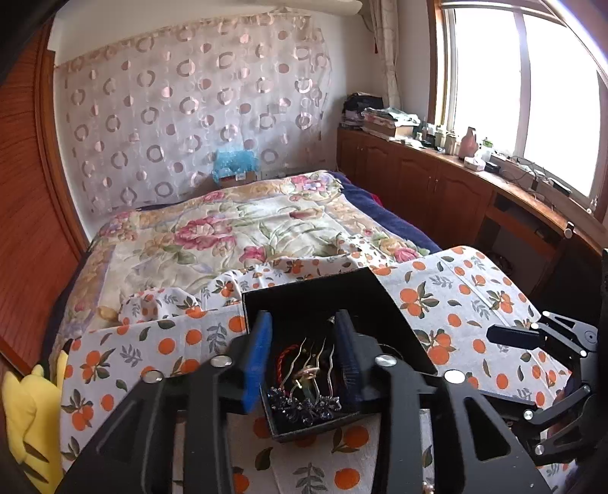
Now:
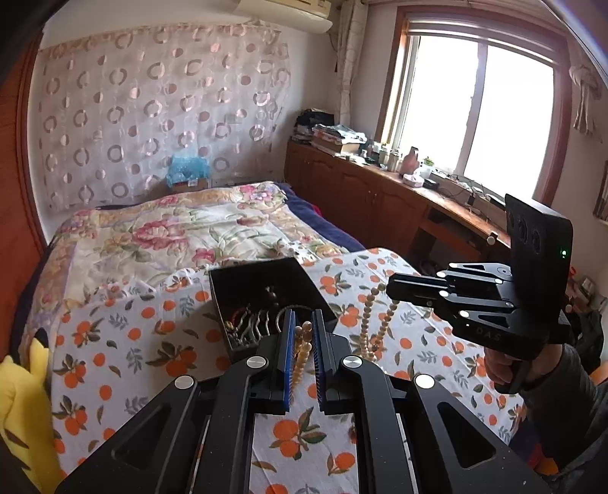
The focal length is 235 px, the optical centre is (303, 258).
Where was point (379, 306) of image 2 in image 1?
[473, 329]
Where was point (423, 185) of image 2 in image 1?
[484, 169]
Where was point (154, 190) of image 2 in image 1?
[201, 187]
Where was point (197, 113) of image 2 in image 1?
[238, 105]
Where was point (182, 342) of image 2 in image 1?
hidden
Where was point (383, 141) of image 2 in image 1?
[437, 123]
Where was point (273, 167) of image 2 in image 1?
[325, 156]
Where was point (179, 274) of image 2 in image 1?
[224, 278]
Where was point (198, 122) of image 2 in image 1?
[240, 115]
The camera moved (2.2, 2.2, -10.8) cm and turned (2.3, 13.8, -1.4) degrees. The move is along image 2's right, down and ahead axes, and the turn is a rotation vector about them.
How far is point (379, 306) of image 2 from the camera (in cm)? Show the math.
Same point in image 1: (473, 329)
Lens distortion: too large to triangulate
Depth by eye ≈ 37.2 cm
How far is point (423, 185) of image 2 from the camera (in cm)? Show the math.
Same point in image 1: (484, 169)
Lens distortion: too large to triangulate
Depth by eye ≈ 141.7 cm
